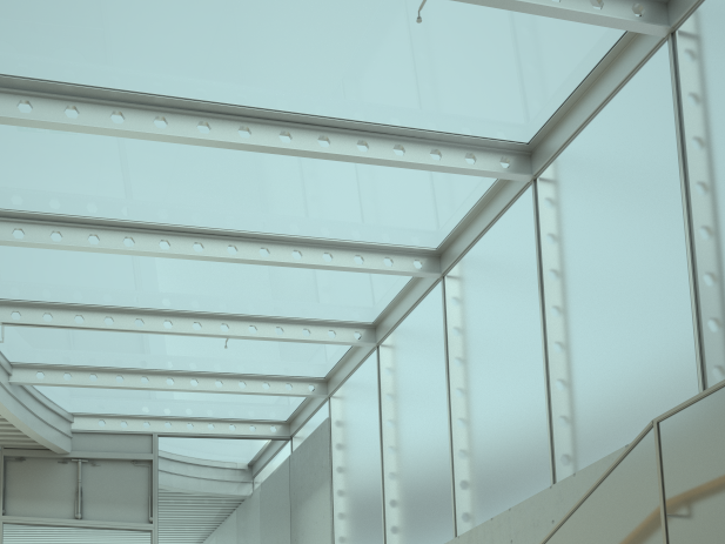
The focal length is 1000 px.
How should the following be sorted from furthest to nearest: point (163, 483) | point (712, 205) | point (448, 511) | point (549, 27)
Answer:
point (163, 483) → point (448, 511) → point (549, 27) → point (712, 205)

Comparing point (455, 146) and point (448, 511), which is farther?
point (448, 511)

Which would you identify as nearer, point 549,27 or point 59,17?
point 59,17

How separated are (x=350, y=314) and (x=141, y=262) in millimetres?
2487

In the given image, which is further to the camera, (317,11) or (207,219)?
(207,219)

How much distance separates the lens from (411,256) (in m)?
10.1

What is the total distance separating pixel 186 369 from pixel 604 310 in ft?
20.6

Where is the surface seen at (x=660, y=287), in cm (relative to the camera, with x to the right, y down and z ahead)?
(190, 11, 676)

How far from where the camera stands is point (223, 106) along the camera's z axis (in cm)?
779

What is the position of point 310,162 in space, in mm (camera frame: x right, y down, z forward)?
(-410, -795, 8562)

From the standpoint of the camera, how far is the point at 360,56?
7491mm

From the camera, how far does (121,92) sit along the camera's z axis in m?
7.53

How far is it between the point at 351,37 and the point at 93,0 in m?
1.62

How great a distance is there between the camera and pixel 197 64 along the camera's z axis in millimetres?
7370

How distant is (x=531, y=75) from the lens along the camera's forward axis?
7.88 meters

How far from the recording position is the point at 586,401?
23.9 feet

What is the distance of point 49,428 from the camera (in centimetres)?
1268

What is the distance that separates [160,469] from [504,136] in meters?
7.17

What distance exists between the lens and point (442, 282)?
1005 cm

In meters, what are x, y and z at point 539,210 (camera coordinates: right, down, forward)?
(1.38, -0.43, 8.49)

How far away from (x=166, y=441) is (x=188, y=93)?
7.08m

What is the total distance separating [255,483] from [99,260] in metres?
5.21

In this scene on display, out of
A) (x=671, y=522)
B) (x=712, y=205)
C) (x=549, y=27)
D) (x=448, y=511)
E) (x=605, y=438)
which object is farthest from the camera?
(x=448, y=511)
